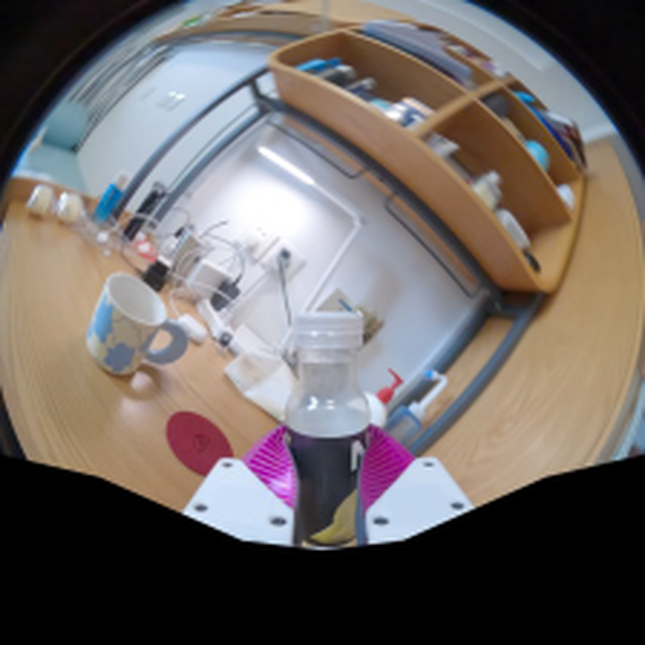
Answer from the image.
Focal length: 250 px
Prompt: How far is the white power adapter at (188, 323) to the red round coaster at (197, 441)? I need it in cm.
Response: 23.3

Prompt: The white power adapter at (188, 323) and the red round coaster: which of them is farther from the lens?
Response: white power adapter

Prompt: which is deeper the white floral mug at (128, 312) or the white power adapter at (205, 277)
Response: white power adapter

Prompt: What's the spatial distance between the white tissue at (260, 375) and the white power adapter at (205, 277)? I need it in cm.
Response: 25.4

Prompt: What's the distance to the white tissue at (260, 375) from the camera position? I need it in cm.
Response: 41.1

